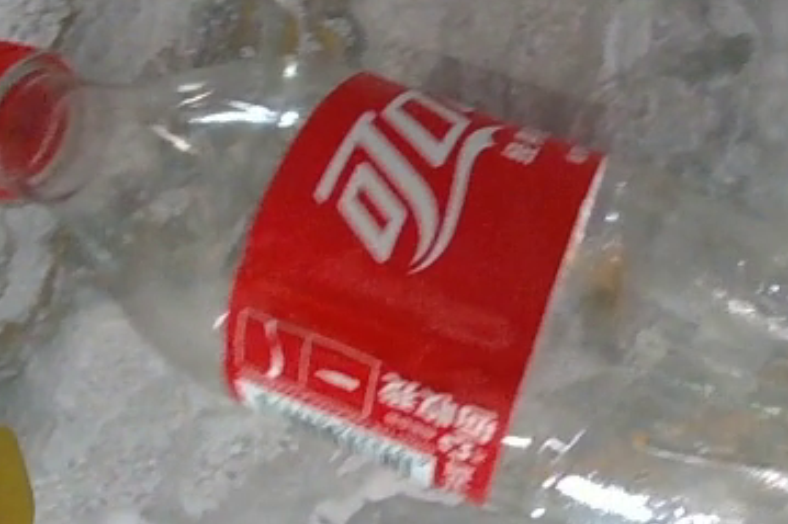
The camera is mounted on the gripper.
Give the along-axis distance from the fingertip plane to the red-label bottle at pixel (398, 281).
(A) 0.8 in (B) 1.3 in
B

